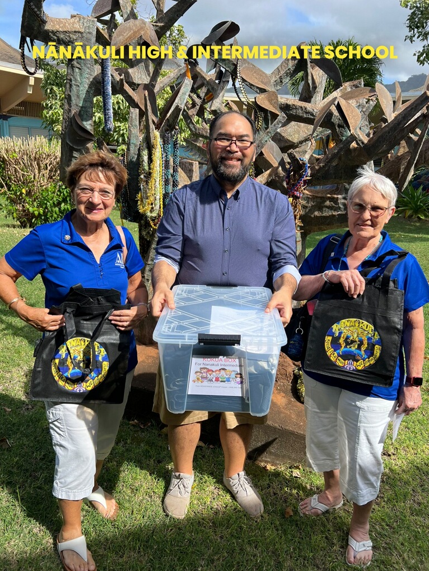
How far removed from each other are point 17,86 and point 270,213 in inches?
778

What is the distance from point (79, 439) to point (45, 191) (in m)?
9.80

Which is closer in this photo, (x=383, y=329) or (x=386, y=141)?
(x=383, y=329)

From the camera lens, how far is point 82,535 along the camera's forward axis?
6.77 ft

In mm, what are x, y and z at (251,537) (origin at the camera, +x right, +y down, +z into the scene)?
(209, 1412, 2299)

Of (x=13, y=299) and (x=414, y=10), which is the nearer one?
(x=13, y=299)

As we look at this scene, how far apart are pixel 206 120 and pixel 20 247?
381 cm

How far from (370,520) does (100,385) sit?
181cm

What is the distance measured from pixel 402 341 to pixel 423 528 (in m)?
1.27

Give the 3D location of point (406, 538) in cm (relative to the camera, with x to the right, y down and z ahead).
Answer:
(109, 143, 232)

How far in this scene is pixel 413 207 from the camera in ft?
49.8

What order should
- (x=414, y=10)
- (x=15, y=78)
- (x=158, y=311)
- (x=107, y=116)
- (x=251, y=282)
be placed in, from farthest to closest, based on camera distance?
(x=15, y=78) > (x=414, y=10) > (x=107, y=116) > (x=251, y=282) > (x=158, y=311)

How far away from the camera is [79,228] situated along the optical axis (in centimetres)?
202

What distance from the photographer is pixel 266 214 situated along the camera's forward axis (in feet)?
6.99

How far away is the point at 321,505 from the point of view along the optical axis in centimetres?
244

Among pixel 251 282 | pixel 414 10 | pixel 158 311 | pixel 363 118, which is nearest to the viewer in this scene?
pixel 158 311

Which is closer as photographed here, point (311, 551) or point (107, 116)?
point (311, 551)

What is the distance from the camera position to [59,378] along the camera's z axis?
6.00 feet

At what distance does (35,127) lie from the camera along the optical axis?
2090 cm

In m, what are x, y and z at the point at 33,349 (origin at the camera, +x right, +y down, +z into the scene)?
(-1.96, 0.69, 4.44)

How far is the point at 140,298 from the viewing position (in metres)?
2.21

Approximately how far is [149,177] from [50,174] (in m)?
9.03

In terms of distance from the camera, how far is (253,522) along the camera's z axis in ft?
7.89
